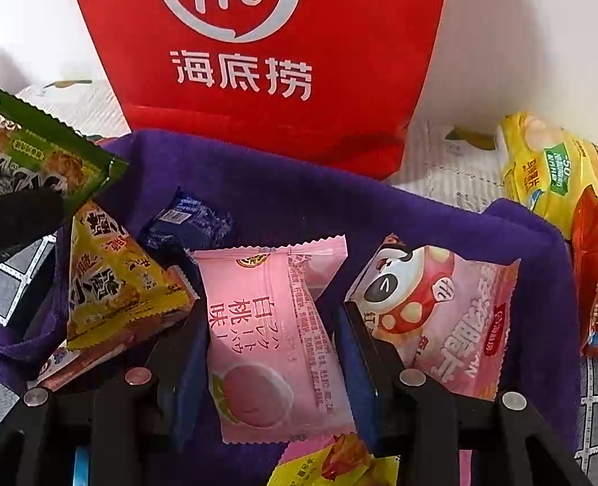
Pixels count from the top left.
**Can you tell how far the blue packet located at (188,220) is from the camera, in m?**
0.216 meters.

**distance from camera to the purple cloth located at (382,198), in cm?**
21.6 centimeters.

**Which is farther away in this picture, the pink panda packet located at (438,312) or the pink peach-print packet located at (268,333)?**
The pink panda packet.

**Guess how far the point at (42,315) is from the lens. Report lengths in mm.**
170 millimeters.

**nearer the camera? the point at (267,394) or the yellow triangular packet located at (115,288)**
The point at (267,394).

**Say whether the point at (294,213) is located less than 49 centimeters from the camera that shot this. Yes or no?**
Yes.

